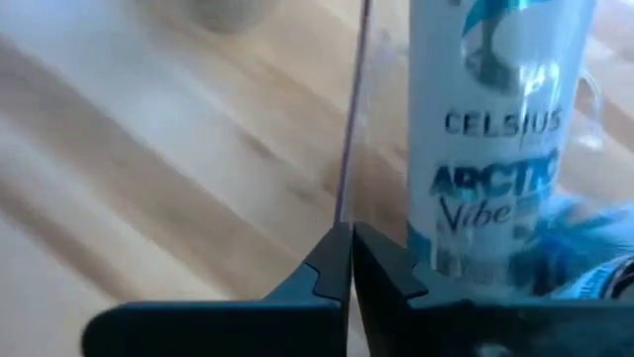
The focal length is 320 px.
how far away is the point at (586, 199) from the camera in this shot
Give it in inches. 7.6 in
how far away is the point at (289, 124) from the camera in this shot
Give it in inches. 7.6 in
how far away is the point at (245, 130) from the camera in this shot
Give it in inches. 7.6 in
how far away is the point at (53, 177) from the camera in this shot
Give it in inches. 7.6 in
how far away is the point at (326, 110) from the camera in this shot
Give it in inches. 7.7 in
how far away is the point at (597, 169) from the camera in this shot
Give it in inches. 7.6 in
